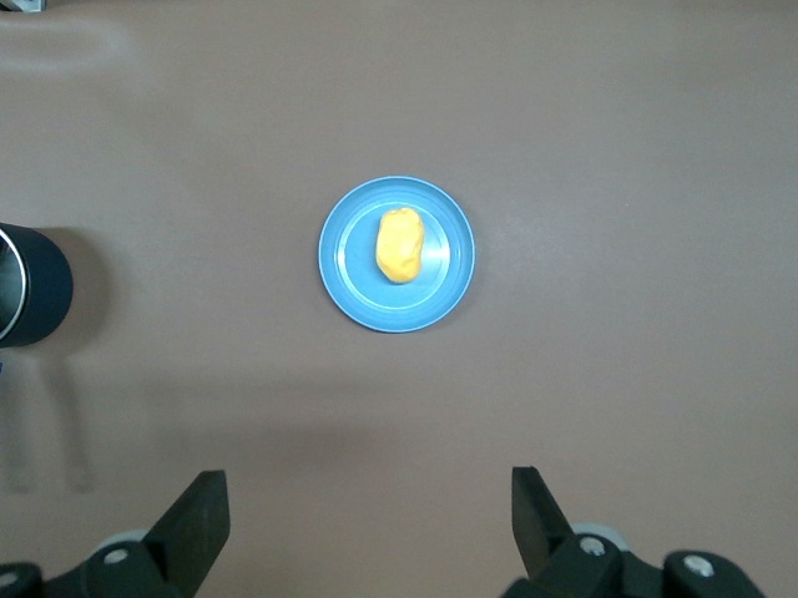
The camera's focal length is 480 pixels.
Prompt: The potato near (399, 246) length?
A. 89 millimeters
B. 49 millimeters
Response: A.

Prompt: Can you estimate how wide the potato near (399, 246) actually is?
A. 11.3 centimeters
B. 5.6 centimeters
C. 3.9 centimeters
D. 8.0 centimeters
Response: B.

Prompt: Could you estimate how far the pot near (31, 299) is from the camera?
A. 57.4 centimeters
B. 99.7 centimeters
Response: A.

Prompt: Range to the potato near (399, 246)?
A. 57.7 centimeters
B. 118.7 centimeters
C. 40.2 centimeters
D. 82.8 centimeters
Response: A.

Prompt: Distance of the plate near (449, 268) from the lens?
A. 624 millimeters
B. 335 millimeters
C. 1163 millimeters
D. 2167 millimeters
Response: A.

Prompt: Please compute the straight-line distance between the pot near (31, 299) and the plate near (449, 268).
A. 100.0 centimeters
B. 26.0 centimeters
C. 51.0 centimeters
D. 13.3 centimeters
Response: C.

